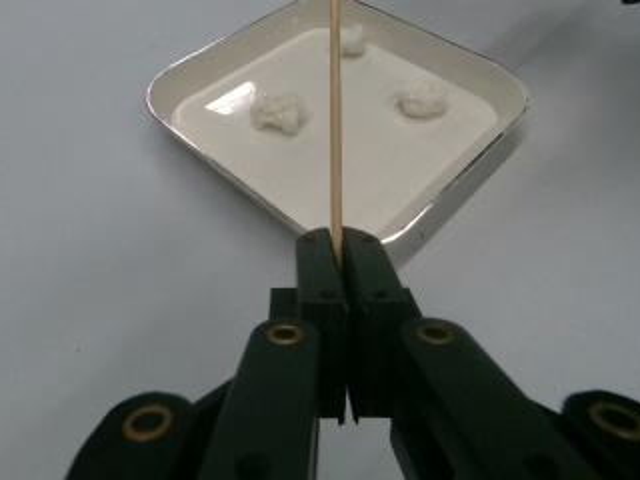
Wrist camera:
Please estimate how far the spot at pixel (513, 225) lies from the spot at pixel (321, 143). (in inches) Approximately 3.8 in.
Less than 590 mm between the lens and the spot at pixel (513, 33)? Yes.
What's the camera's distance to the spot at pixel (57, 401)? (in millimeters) Approximately 141 mm.
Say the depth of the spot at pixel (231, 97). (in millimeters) Approximately 234 mm.
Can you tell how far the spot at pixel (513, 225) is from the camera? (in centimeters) Approximately 19.6 cm.
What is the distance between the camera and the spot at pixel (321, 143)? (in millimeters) Approximately 217 mm.
